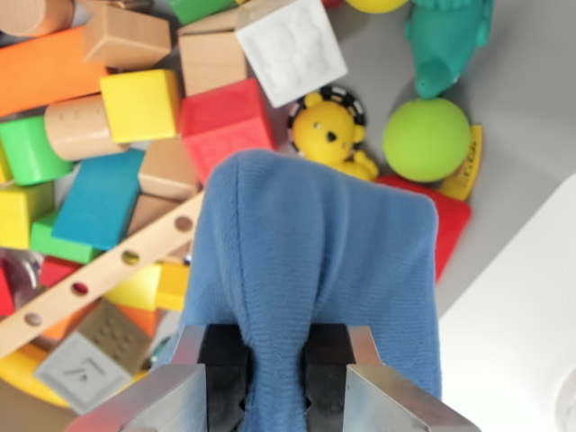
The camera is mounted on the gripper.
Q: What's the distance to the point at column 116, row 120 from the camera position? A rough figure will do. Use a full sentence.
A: The range from the camera to the point at column 116, row 120 is 318 millimeters.
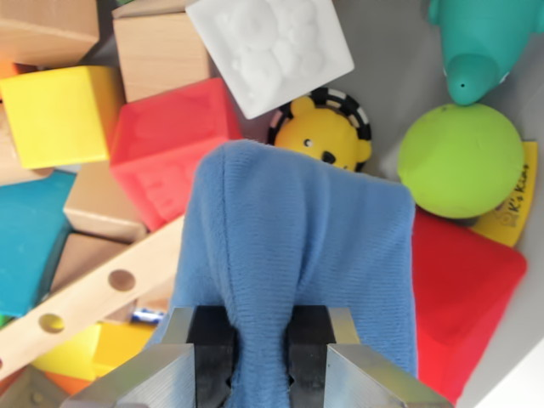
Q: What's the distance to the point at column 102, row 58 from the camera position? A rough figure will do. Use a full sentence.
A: The range from the camera to the point at column 102, row 58 is 246 millimeters.
